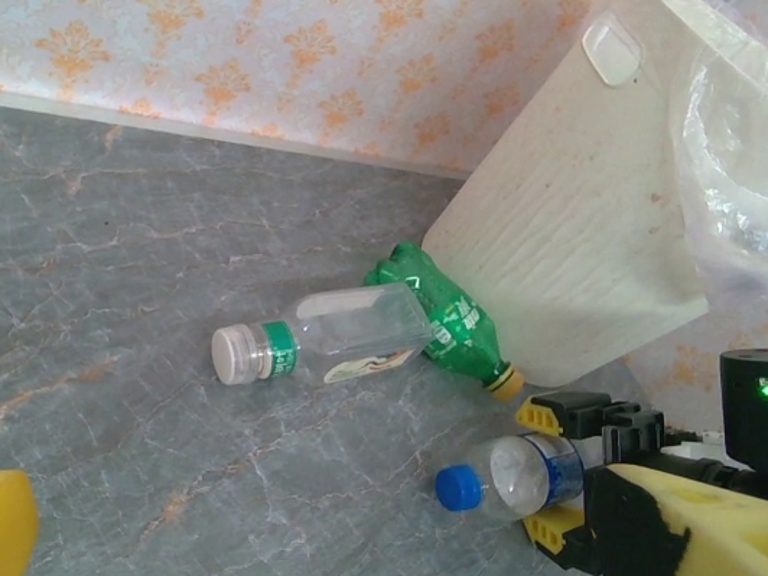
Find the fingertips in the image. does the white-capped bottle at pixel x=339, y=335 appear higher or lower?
higher
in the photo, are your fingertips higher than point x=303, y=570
yes
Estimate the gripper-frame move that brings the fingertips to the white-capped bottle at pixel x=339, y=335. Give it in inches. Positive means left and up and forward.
(-0.9, -5.4, 11.2)
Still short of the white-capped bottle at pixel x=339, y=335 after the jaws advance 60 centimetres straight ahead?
no
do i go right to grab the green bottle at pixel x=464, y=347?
yes
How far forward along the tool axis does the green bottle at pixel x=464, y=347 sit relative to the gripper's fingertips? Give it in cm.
33.5
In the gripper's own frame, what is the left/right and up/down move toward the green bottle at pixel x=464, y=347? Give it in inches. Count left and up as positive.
(-5.0, -7.0)
